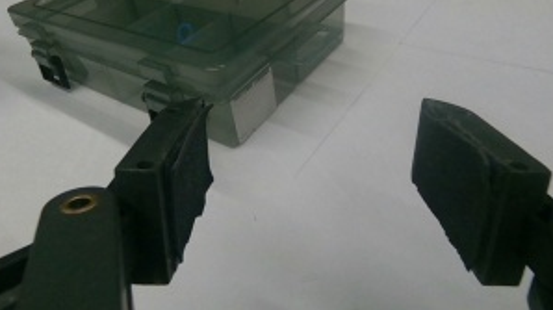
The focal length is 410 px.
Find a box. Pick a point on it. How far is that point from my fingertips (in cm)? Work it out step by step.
Where the fingertips would meet: pixel (311, 142), depth ~ 11.2 cm
Box: pixel (175, 28), depth ~ 27.4 cm
Ahead = object depth - fingertip depth = 27.4 - 11.2 = 16.2 cm
Right of the fingertips ~ -8.0 cm
Down from the fingertips ~ -6.8 cm
Straight-line distance = sqrt(ahead**2 + right**2 + down**2) = sqrt(16.2**2 + (-8.0)**2 + (-6.8)**2) = 19.3 cm
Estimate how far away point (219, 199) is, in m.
0.188
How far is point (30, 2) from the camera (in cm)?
27.7
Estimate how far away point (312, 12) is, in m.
0.231
